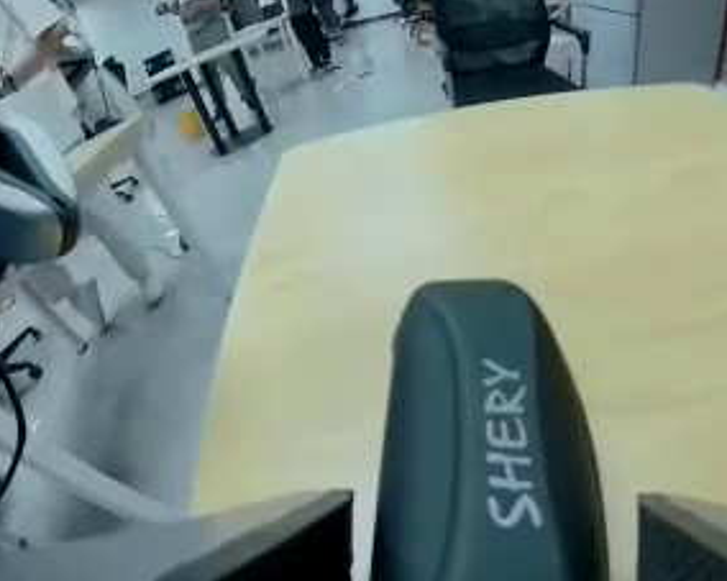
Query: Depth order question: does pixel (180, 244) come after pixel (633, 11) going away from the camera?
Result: yes
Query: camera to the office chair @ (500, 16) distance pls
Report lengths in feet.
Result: 4.4 feet
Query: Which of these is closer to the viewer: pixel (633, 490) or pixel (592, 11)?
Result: pixel (633, 490)
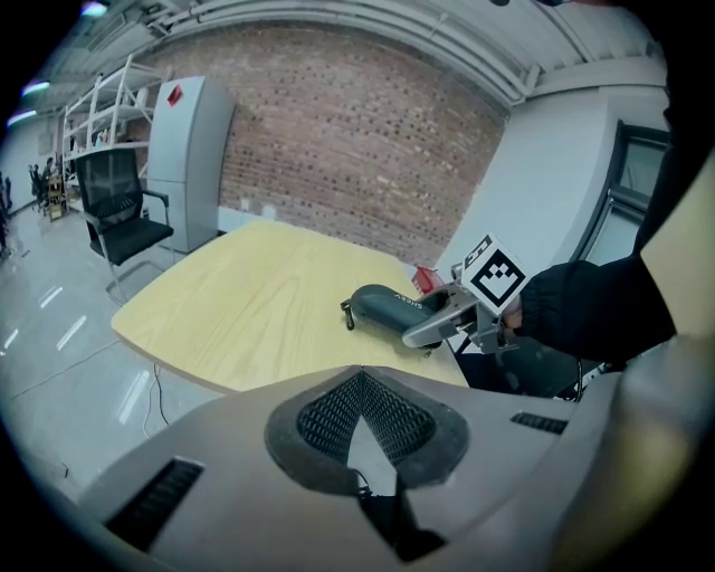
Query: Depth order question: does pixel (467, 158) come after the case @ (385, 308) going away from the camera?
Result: yes
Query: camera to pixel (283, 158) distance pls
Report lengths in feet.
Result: 4.3 feet
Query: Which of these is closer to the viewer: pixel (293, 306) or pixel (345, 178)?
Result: pixel (293, 306)
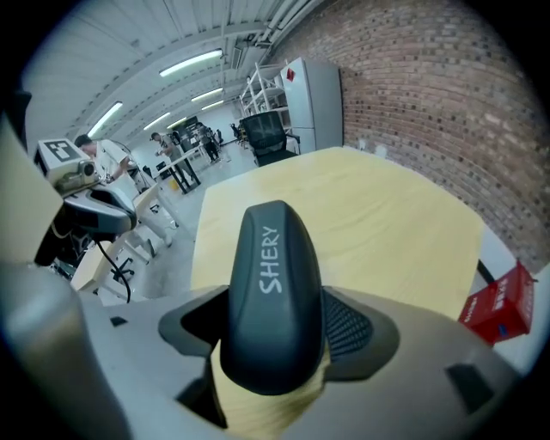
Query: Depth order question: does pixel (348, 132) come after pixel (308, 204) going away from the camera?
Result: yes
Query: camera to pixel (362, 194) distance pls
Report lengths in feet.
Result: 0.8 feet
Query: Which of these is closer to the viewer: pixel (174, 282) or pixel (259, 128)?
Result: pixel (174, 282)
